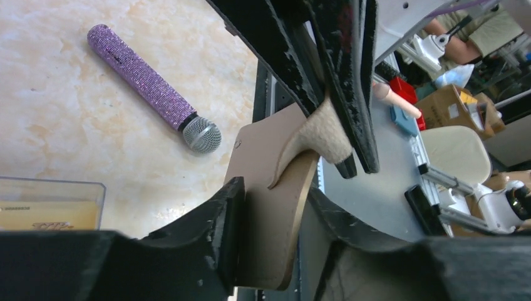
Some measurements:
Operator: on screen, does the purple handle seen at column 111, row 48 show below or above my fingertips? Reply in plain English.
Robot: The purple handle seen at column 111, row 48 appears above the fingertips in the image.
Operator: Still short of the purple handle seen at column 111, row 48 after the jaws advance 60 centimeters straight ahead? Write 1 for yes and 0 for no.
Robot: 0
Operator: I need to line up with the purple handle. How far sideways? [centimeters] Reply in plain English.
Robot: The left/right displacement of the purple handle relative to the tool tip is 22.5 centimeters left.
